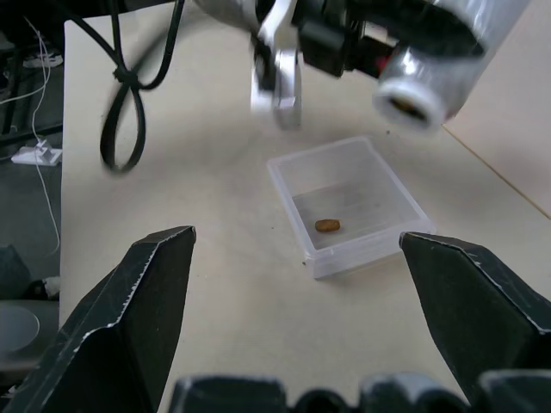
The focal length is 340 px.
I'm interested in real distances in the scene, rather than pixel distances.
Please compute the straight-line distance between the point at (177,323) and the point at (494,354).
7.0 cm.

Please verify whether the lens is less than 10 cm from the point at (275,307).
Nope.

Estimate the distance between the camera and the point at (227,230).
29.0 cm.

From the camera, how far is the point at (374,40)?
19.7 cm.

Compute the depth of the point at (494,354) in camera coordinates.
6.6 cm.

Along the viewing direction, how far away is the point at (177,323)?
8.5 cm.

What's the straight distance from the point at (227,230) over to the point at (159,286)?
21.7 cm.

